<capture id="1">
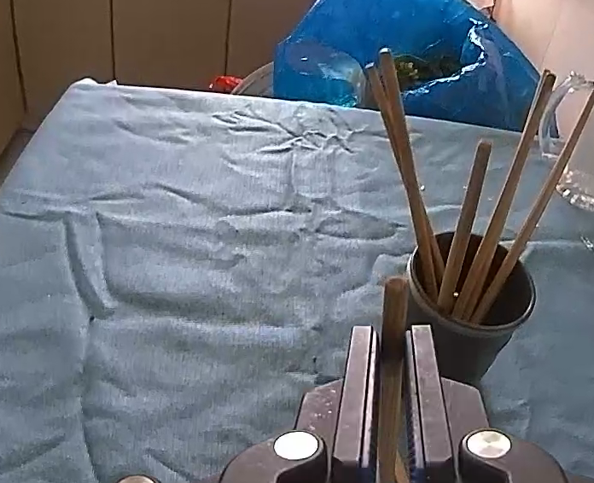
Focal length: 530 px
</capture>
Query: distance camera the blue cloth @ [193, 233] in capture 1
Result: ~45 centimetres
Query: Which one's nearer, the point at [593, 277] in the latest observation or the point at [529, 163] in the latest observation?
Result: The point at [593, 277] in the latest observation
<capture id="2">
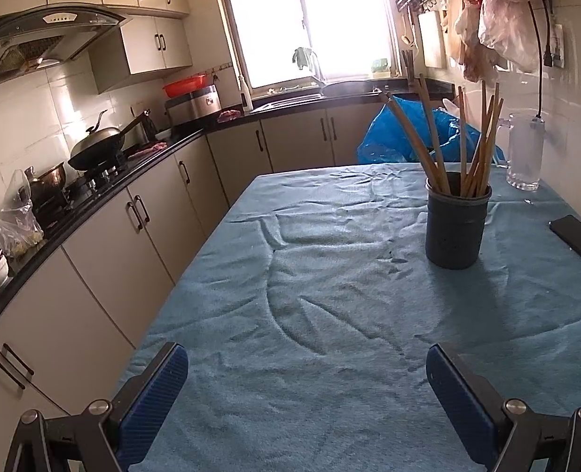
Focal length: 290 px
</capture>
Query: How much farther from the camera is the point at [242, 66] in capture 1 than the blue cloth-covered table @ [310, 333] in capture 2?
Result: 125 centimetres
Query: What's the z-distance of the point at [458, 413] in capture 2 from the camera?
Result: ~7 centimetres
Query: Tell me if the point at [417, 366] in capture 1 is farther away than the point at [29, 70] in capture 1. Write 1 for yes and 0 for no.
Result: 0
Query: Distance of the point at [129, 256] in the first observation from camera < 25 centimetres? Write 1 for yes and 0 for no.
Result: 0
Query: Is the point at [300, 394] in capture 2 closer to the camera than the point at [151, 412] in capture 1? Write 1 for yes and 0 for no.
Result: 1
